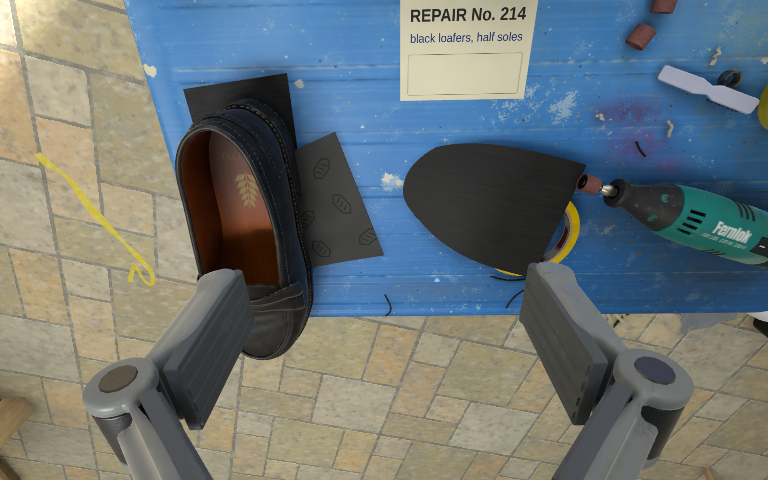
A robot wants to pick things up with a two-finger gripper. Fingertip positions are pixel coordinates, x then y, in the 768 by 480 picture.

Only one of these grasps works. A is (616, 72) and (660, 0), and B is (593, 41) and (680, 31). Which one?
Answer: B

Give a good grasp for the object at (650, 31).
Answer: [[618, 24], [655, 49]]

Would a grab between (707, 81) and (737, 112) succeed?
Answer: No

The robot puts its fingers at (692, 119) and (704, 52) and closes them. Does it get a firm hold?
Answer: Yes

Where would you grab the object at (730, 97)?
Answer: [[685, 109], [716, 65]]

